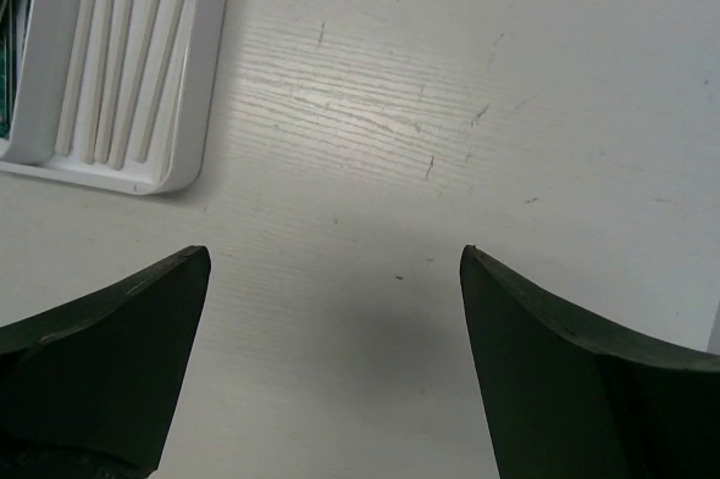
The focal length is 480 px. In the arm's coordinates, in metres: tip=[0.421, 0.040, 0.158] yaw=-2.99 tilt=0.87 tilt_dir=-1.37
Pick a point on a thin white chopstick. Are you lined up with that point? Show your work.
Thin white chopstick: at (68, 111)
Going straight down, the gripper lands at: (355, 230)
Error right in the picture ≈ -0.177 m
Error up in the picture ≈ 0.071 m
Picture right, in the arm's axes = (cos(yaw), sin(yaw)) = (cos(-2.99), sin(-2.99)) = (-0.989, -0.151)
Picture up, in the arm's axes = (-sin(yaw), cos(yaw)) = (0.151, -0.989)
Move = error right * picture right + error up * picture up = -0.177 * (-0.989, -0.151) + 0.071 * (0.151, -0.989) = (0.186, -0.043) m
Target = tip + move = (0.421, 0.040) + (0.186, -0.043) = (0.607, -0.003) m
Length of the move = sqrt(0.186^2 + (-0.043)^2) = 0.191 m
Lined up (within 0.02 m)? 0.191 >= 0.02, so no
